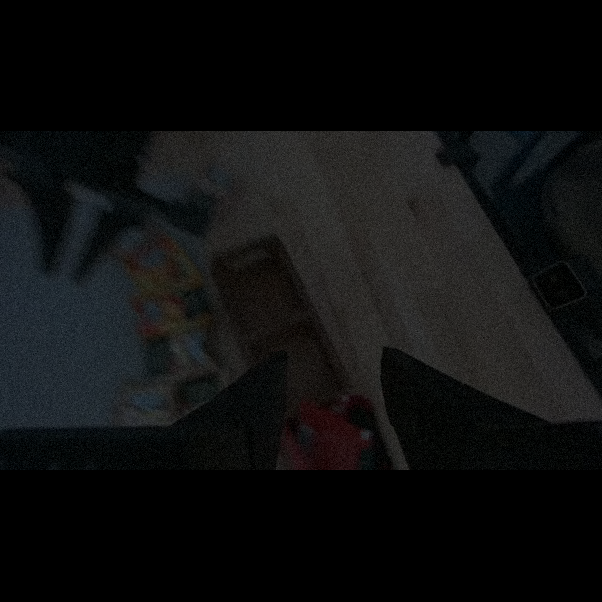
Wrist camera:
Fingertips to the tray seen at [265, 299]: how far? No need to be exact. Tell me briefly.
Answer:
approx 222 mm
